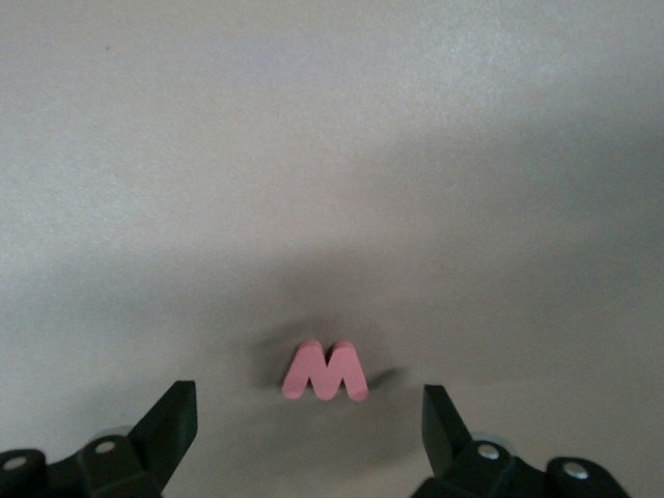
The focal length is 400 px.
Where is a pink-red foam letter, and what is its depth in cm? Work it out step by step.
Location: (307, 365)
Edge pixels: (289, 369), (362, 371)
Size in the image = sqrt((362 - 289)**2 + (371 - 369)**2) = 73 px
Real size ~ 3.0 cm
Distance from the camera = focal length * real size / size in the image = 400 * 3.0 / 73 = 16.4 cm
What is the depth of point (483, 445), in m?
0.107
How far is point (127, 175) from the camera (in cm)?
15.8
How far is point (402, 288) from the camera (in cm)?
16.8
